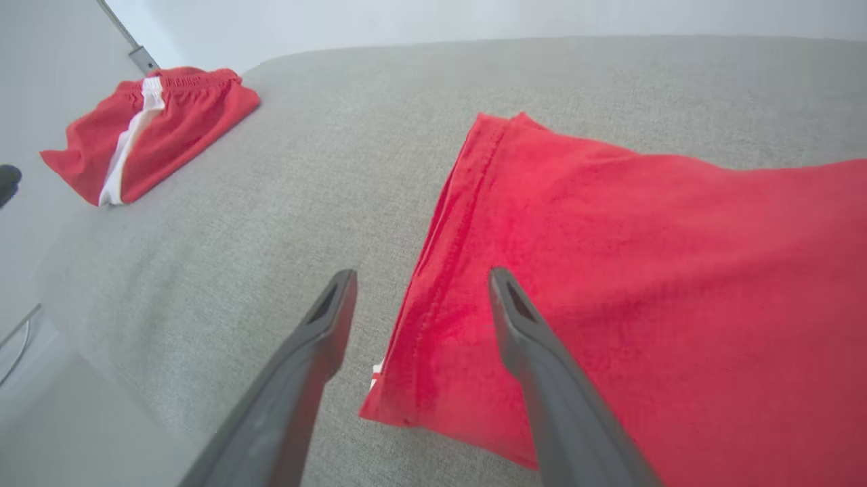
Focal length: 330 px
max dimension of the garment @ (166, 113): 0.200 m.
